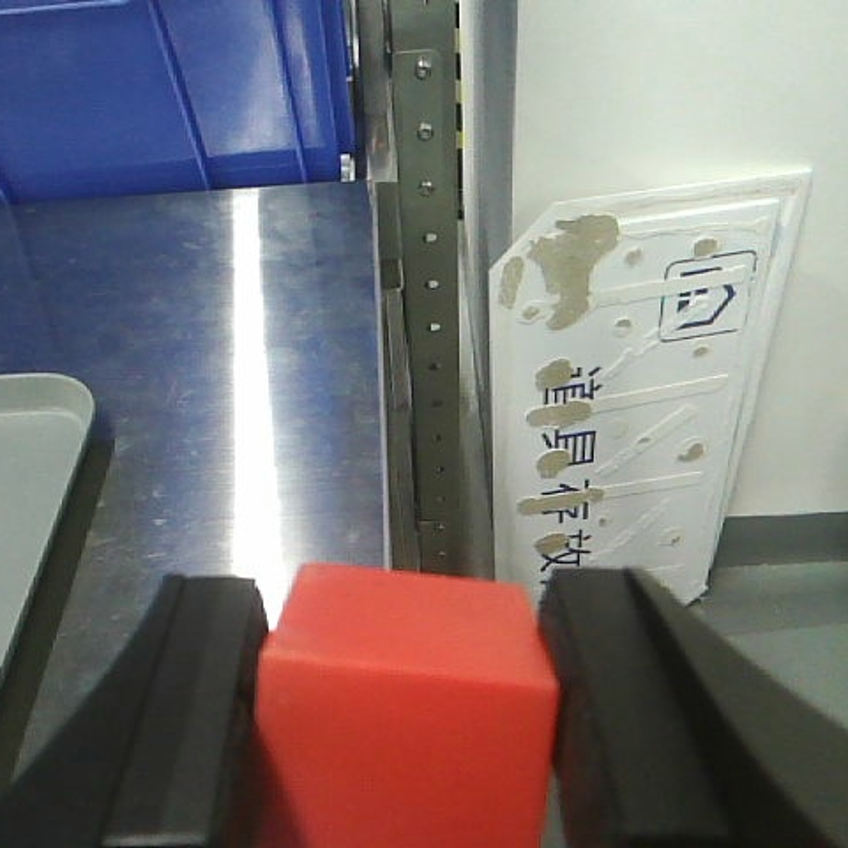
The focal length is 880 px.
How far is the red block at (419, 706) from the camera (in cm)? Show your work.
True size ≈ 3.3 cm
Edges: (257, 706), (555, 706)
Size in pixels = 555 - 257 = 298 px
Distance from the camera = focal length * true size / size in pixels = 880 * 3.3 / 298 = 9.7 cm
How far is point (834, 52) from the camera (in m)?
0.752
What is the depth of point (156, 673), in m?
0.091
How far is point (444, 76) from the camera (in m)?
0.673
